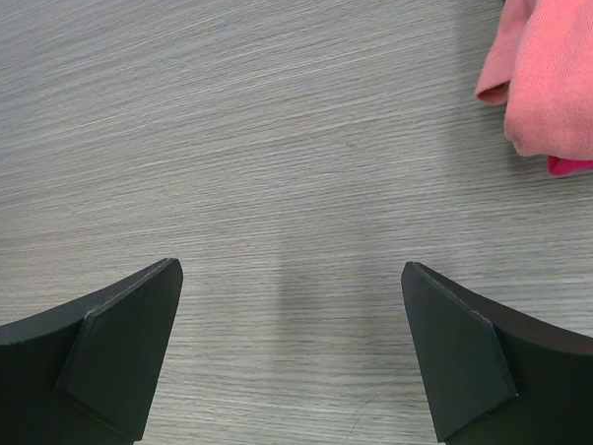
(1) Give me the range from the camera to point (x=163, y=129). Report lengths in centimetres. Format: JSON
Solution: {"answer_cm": 30.2}
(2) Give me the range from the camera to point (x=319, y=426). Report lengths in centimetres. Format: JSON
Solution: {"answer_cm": 20.8}
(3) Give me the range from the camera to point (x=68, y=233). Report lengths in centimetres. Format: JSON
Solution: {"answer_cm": 31.1}
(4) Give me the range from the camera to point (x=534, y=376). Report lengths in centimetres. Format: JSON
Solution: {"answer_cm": 6.8}
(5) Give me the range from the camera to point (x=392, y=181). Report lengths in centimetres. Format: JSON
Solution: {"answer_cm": 22.7}
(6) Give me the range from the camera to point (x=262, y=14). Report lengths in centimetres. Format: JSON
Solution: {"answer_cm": 29.4}
